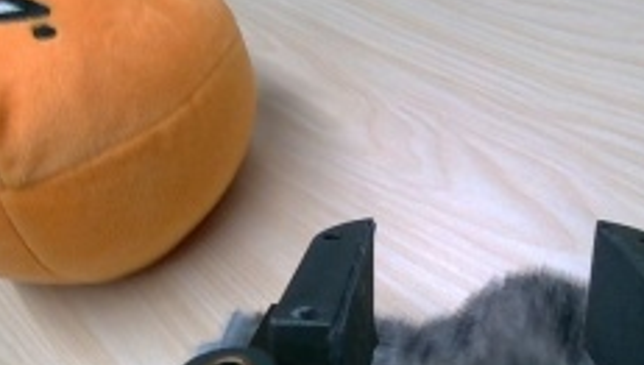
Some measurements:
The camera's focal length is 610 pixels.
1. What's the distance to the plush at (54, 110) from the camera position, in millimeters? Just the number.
183
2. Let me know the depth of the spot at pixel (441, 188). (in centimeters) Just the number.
23.0
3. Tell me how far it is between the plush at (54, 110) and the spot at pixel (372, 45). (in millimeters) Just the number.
179
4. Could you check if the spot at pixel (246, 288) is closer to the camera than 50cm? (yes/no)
Yes.
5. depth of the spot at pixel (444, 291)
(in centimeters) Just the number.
19.3
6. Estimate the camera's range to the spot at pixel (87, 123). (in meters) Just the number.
0.187
